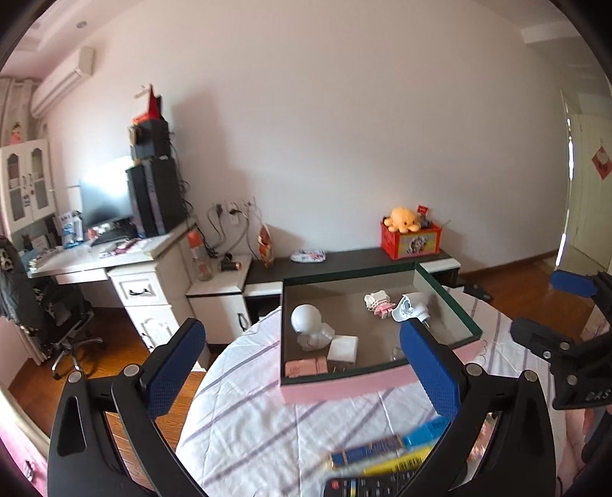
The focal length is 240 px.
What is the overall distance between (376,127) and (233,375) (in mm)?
1367

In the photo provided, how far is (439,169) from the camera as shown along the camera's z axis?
1.278 metres

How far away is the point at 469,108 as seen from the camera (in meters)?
1.106

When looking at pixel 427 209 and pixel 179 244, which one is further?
pixel 427 209

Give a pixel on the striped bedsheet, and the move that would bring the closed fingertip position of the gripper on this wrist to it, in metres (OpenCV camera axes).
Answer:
(245, 386), offset (-0.077, 0.154, 0.154)

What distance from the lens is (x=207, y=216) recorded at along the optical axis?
131.2 cm

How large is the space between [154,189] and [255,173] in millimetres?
560

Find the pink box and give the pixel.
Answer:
[344, 386]

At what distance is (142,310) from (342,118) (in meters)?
1.442

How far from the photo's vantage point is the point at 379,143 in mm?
1215

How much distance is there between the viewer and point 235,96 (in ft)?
3.516

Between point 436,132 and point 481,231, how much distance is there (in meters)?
0.870

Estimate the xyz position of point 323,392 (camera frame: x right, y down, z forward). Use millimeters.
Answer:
(27, 171, 248)

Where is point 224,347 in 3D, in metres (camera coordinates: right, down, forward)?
(-0.441, 0.554, 1.232)

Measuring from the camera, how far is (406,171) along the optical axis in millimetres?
1280

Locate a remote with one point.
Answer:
(367, 486)

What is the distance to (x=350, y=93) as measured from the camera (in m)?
1.098

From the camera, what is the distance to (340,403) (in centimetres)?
25.1

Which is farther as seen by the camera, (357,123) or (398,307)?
(357,123)

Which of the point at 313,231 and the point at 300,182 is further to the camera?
the point at 313,231

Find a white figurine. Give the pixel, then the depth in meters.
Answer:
[311,331], 0.320 meters
